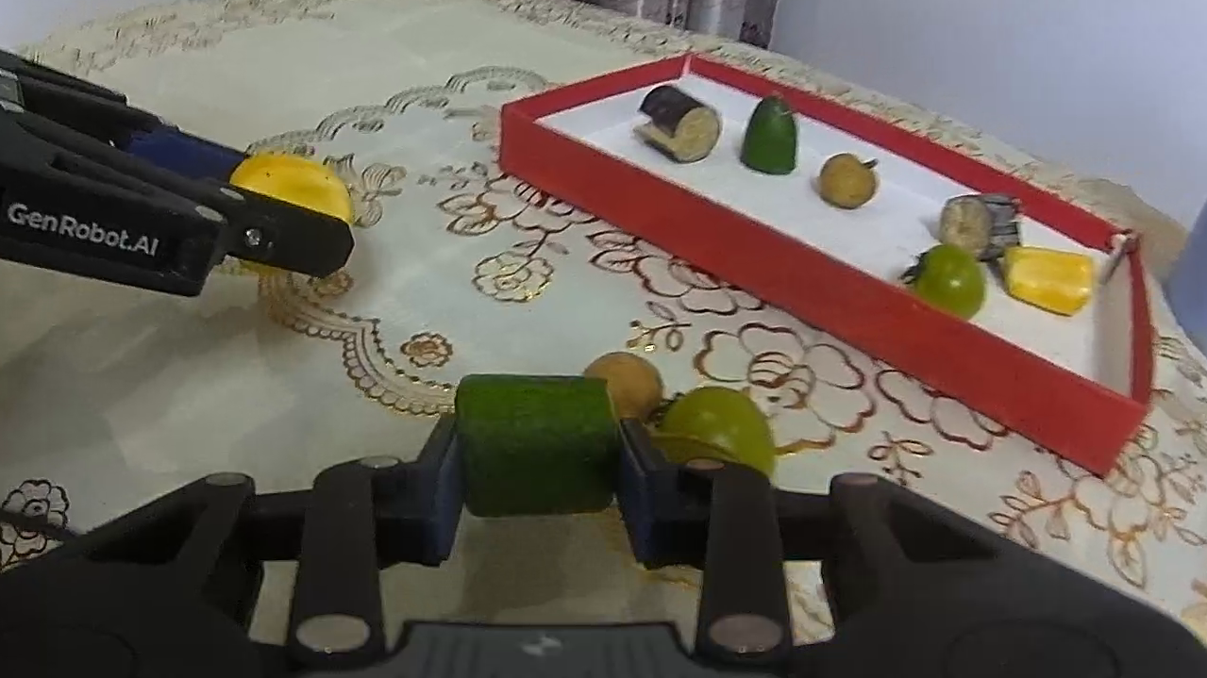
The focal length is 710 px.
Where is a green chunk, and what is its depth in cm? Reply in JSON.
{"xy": [538, 451], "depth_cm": 12.7}
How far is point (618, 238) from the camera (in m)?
0.308
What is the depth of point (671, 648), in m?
0.055
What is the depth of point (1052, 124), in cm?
87.3
